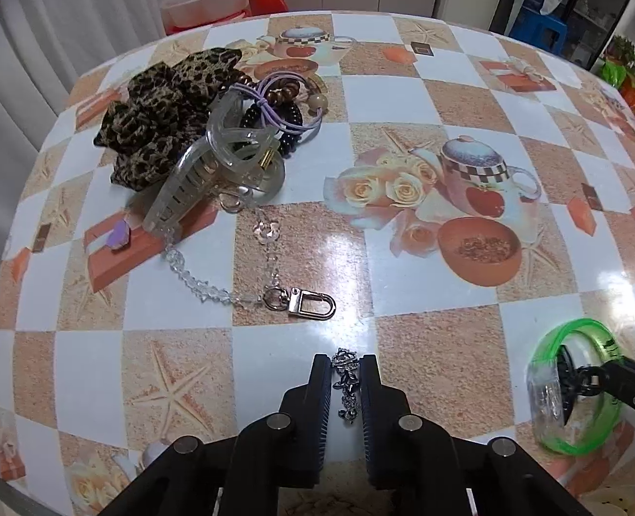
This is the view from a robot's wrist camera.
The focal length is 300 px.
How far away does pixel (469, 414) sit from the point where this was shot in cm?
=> 11.3 centimeters
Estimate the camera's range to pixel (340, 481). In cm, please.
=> 10.4 centimeters
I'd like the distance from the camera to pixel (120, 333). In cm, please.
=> 13.6 centimeters
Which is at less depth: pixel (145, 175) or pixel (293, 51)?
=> Pixel (145, 175)
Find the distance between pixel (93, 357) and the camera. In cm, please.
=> 13.1 centimeters
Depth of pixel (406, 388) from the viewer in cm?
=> 12.0 centimeters
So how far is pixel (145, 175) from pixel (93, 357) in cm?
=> 10.4 centimeters
